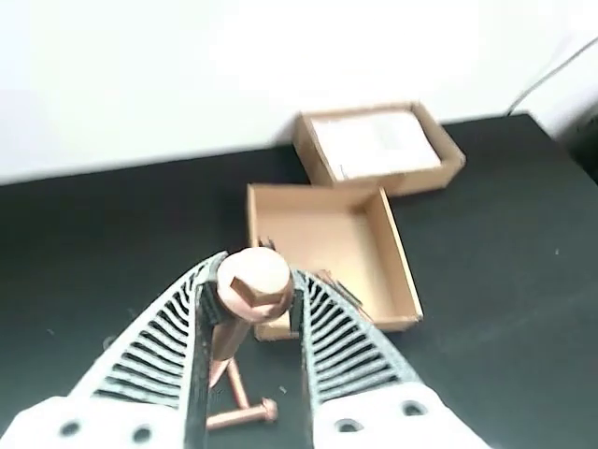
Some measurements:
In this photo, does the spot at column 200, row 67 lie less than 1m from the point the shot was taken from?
yes

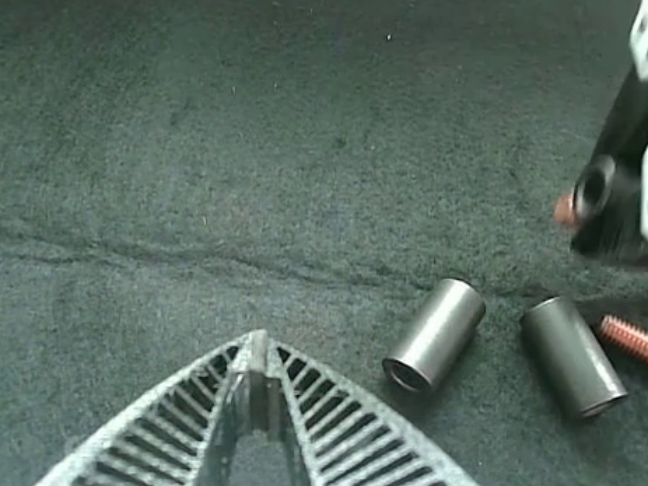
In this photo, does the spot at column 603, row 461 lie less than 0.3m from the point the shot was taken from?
yes

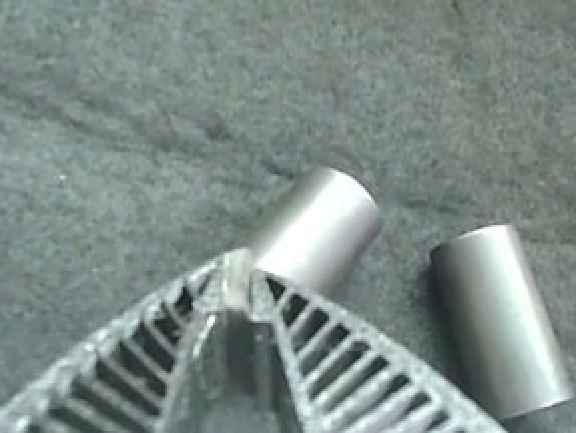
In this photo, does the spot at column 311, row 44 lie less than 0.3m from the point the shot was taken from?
yes

